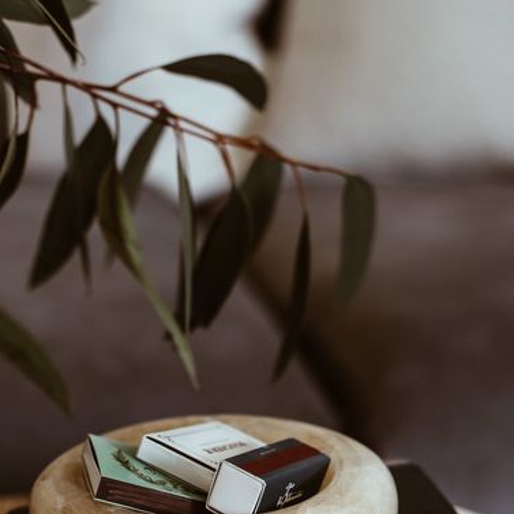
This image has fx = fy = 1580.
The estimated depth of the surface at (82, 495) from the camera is 62.8 centimeters.
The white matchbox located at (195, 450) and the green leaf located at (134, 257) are 9.3 centimeters apart.
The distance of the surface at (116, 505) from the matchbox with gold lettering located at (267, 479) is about 6.1 centimeters.
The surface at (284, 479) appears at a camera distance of 61.8 centimeters.
